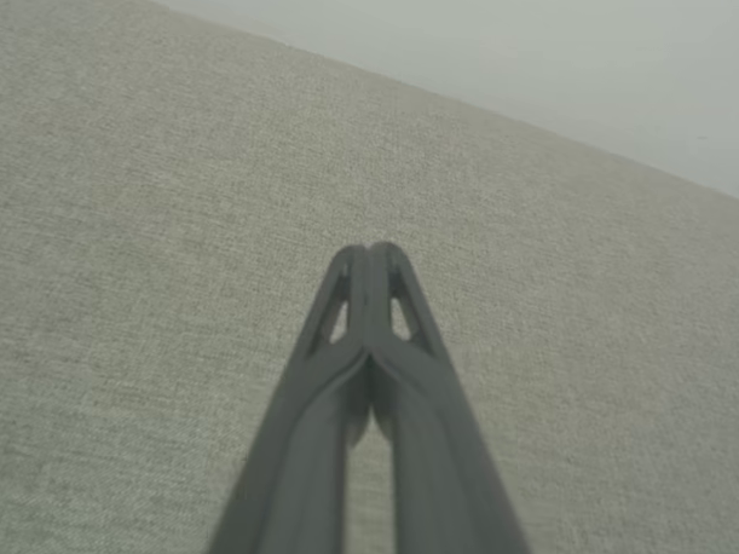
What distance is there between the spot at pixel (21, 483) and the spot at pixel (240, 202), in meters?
0.134 m
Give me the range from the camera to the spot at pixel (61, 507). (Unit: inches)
The spot at pixel (61, 507) sits about 6.4 in away.
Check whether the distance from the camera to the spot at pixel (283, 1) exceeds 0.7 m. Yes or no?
no
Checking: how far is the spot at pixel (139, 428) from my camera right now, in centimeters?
It's about 18.1 cm away.
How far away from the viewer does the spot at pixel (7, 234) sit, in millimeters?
It's roughly 212 mm from the lens.
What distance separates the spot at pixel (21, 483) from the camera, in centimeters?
Its depth is about 16.3 cm.
